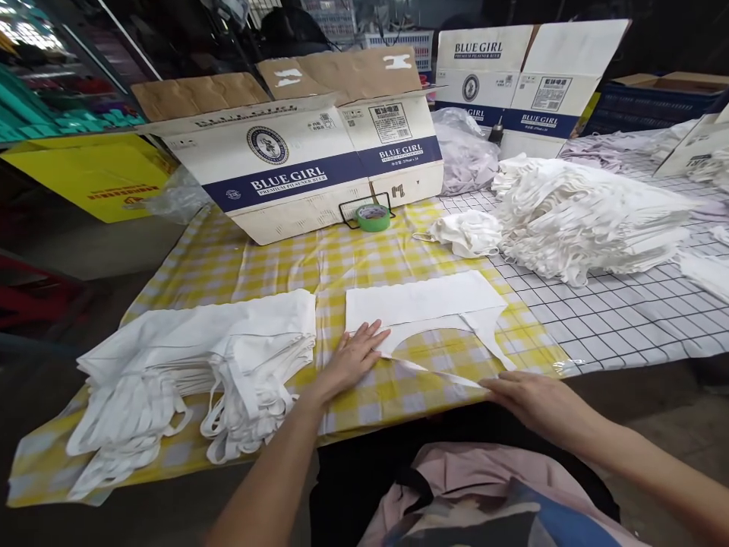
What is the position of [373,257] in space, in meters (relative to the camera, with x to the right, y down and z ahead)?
(0.025, -0.054, 0.615)

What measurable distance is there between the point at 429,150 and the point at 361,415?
0.807 m

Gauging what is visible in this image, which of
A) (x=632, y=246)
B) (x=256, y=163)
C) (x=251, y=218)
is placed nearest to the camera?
(x=632, y=246)

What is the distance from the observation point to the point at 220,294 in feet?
2.019

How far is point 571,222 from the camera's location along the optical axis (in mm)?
375

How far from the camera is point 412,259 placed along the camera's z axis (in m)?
0.586

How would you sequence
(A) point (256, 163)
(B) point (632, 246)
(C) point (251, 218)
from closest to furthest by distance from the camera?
(B) point (632, 246)
(A) point (256, 163)
(C) point (251, 218)

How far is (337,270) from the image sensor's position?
0.604 meters

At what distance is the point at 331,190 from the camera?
0.649 meters

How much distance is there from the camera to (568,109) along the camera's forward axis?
613mm

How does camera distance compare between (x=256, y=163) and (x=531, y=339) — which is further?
(x=256, y=163)

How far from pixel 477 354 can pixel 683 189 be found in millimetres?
1040

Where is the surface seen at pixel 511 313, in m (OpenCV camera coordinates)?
(0.286, 0.106, 0.429)

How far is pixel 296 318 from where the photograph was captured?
44.4 centimetres

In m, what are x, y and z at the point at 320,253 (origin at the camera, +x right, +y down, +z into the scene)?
(-0.110, -0.069, 0.659)

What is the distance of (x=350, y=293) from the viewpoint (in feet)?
1.748

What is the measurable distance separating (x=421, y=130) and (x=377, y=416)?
840mm

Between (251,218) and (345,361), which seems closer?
(345,361)

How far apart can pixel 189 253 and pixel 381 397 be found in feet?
2.313

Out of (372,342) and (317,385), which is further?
(372,342)

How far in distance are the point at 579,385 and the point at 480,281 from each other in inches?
25.59

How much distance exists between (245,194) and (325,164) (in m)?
0.212

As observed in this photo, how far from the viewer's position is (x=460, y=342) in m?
0.409
